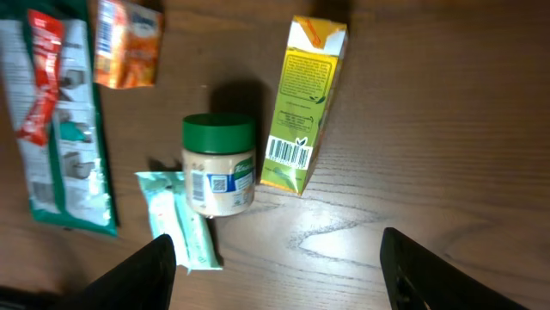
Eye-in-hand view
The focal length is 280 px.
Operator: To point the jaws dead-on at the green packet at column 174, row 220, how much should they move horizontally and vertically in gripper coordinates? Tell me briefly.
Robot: You'd move 10.9 centimetres to the left and 12.4 centimetres down.
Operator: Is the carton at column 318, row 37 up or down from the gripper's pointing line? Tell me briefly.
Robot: Move the gripper up.
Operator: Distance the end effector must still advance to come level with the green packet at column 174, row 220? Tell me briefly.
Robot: 17.8 centimetres in the pointing direction.
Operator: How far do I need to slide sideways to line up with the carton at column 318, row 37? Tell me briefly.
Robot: About 3.1 centimetres to the right, I think.
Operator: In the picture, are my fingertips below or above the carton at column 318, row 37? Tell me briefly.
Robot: In the picture, the fingertips are below the carton at column 318, row 37.
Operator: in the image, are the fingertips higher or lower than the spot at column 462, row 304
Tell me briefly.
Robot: The fingertips are higher in the image.
